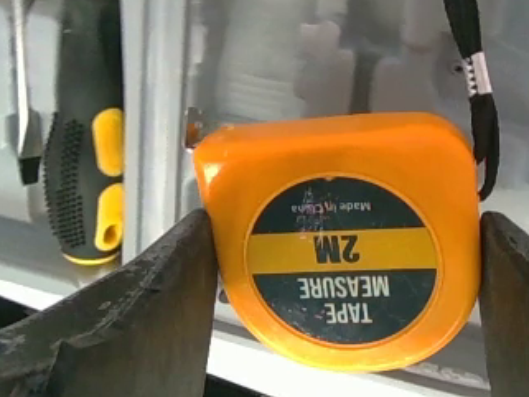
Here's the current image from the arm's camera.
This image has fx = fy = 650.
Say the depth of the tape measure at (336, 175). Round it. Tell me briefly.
About 13 cm.
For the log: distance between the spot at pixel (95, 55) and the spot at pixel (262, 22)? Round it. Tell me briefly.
4 cm
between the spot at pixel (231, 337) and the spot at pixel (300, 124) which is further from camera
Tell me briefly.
The farther one is the spot at pixel (231, 337).
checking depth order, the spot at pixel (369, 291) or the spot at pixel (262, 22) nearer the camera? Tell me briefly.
It's the spot at pixel (369, 291).
